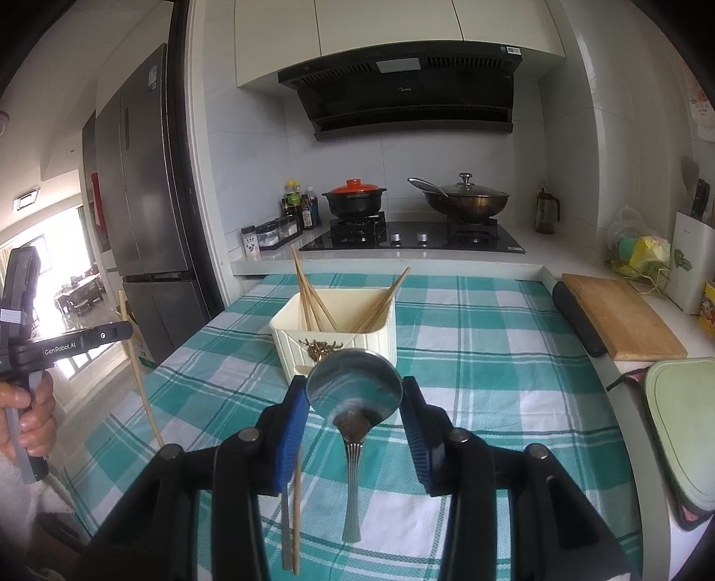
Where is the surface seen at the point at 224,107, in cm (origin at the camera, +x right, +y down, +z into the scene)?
(-49.3, -77.4, 75.7)

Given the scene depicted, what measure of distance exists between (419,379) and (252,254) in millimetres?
807

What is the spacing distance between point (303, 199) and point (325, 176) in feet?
0.567

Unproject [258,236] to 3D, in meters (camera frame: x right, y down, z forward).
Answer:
(-0.369, -0.284, 1.004)

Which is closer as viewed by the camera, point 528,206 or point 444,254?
point 444,254

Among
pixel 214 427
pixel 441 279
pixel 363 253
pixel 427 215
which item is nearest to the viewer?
pixel 214 427

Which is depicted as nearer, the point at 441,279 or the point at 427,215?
the point at 441,279

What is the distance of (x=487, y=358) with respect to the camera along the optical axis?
43.2 cm

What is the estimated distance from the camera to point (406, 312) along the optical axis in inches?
23.81

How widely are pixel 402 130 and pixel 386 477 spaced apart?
1298 mm

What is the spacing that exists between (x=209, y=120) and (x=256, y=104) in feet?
1.093

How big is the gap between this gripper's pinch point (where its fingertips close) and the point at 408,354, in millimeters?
362

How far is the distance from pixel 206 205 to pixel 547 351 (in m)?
1.034

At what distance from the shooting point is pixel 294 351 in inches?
14.37

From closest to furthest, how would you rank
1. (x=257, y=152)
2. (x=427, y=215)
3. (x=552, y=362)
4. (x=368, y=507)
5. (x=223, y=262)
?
(x=368, y=507) < (x=552, y=362) < (x=223, y=262) < (x=257, y=152) < (x=427, y=215)

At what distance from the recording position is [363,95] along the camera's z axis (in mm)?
876

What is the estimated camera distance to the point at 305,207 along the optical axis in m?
1.253

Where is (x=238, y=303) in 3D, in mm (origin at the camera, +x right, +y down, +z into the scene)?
(-335, -17, 760)

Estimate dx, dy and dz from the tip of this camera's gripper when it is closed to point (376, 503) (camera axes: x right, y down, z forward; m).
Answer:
(0.025, 0.177, 0.117)

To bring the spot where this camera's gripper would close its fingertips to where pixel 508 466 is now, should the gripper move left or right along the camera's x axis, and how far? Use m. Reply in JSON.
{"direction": "right", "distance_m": 0.045}

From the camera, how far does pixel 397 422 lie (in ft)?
1.142

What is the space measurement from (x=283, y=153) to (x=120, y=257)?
1.111m

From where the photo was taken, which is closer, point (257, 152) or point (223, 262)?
point (223, 262)

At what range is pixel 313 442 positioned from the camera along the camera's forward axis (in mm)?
333

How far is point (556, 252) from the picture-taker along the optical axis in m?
0.703

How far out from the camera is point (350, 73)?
0.770 meters

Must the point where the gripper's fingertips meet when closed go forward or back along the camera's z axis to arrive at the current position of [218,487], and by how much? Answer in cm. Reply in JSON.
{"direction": "back", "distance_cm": 7.8}
